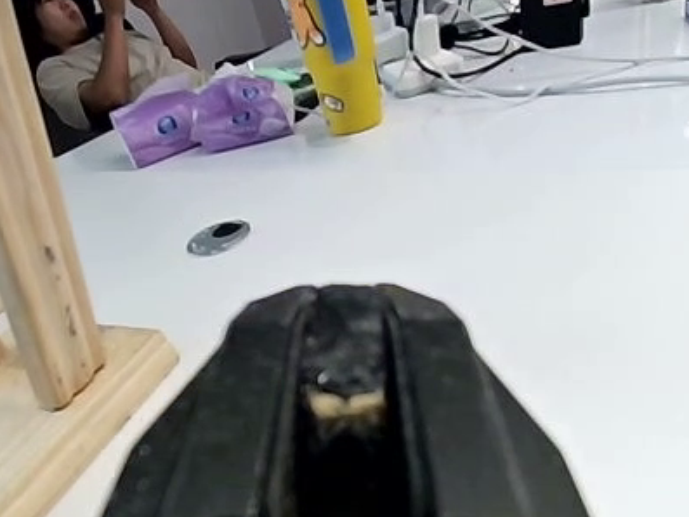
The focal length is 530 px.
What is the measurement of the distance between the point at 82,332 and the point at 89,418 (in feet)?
0.147

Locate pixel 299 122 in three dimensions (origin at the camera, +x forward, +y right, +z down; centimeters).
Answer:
(71.8, -6.1, -18.4)

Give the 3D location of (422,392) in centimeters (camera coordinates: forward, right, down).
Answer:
(6.5, 1.0, 1.7)

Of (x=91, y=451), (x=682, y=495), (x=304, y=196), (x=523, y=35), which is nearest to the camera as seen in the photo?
(x=682, y=495)

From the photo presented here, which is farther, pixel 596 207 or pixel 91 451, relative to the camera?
pixel 596 207

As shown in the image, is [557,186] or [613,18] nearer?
[557,186]

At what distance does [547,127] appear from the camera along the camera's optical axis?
493 mm

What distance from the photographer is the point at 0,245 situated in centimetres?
22.3

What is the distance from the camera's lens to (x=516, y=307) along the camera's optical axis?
287 millimetres

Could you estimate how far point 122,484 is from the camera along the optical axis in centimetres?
6.0

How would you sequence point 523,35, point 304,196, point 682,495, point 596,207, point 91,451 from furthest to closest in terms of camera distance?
point 523,35
point 304,196
point 596,207
point 91,451
point 682,495

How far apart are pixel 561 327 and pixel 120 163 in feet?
2.249

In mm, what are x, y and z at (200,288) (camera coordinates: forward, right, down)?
(394, -109, 23)

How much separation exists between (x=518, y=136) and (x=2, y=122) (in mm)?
410

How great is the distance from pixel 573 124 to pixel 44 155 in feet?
1.399

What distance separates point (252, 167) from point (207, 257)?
0.661ft

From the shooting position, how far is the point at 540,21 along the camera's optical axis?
27.02 inches

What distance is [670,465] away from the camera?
192 mm

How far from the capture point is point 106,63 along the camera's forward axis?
1.500 metres

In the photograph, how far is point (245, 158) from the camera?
63.9 centimetres

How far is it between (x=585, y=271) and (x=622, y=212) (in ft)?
0.225

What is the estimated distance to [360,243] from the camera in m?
0.392
